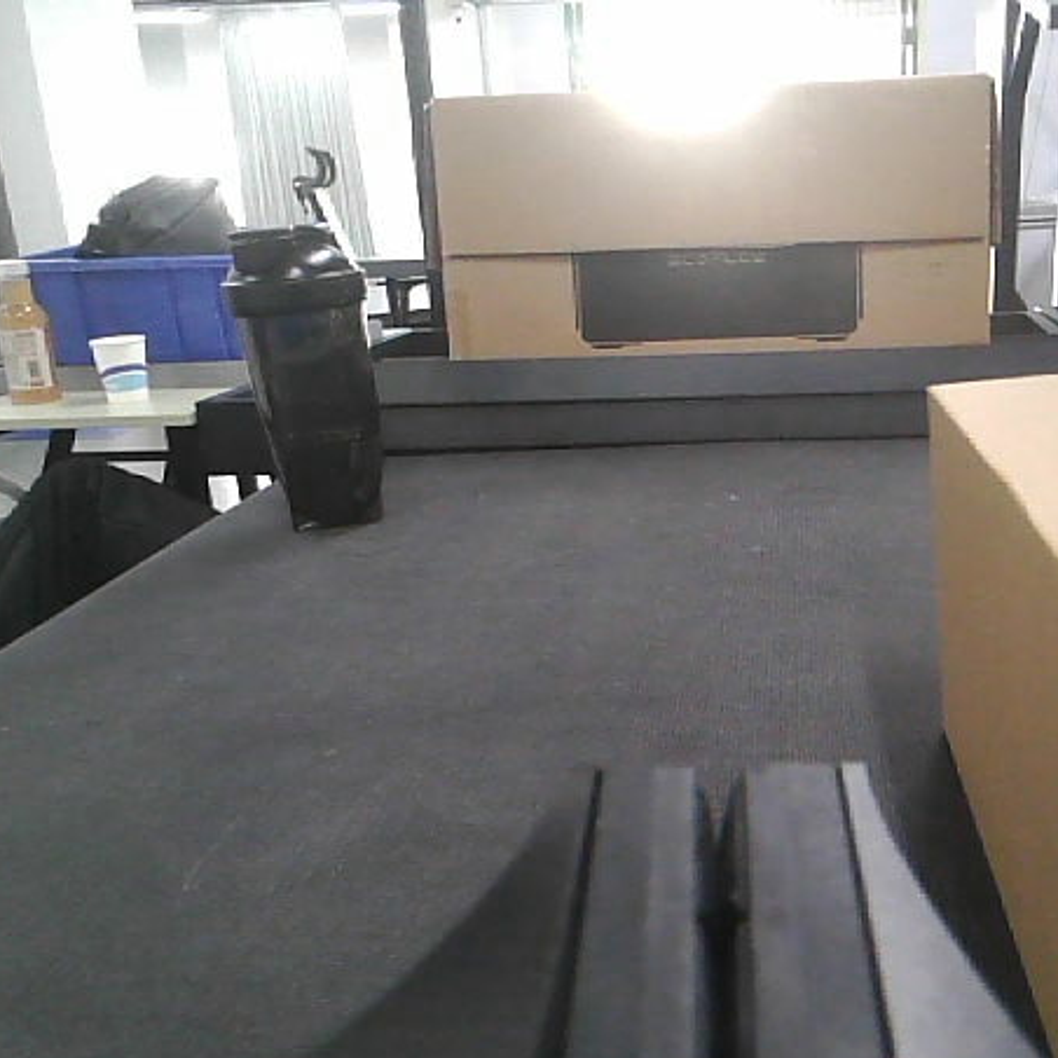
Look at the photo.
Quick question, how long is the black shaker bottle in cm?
20.2cm

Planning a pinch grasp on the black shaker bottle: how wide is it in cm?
7.6cm

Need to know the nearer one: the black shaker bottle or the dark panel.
the black shaker bottle

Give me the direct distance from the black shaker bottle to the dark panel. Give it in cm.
36.3cm

